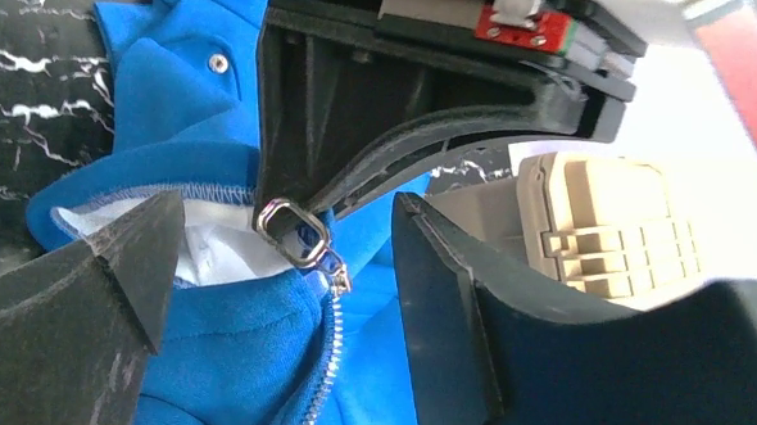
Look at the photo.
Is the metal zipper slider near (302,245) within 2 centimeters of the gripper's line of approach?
no
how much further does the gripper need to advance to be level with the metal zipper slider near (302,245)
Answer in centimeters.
0.9
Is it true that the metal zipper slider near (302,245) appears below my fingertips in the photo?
yes
